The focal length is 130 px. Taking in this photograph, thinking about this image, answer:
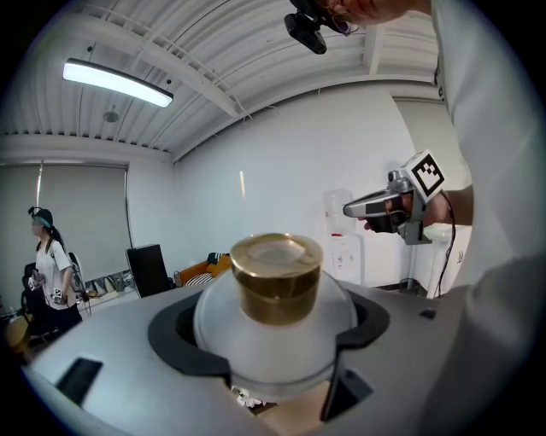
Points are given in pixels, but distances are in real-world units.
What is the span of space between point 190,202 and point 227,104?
6.497 ft

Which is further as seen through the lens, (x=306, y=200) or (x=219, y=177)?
(x=219, y=177)

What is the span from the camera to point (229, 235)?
2.097m

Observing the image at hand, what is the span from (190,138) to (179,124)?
43.9 cm

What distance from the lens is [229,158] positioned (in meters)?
1.975

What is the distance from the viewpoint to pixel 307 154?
59.60 inches

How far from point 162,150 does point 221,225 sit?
2.285 meters

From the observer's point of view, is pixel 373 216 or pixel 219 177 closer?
pixel 373 216

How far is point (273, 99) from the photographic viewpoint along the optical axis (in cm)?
140.9

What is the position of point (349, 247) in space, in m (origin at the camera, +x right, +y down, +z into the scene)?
(0.743, 0.294, 1.139)

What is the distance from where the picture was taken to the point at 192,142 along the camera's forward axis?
6.733ft

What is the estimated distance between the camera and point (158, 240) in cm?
212.0

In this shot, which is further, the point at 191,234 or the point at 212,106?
the point at 191,234

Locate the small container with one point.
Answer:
[278, 293]

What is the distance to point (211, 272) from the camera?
1.925 m

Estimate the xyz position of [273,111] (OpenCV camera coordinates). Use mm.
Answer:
(0, -1613, 1617)

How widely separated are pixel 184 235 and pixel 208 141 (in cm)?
213.3

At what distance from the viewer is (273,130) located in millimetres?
1651
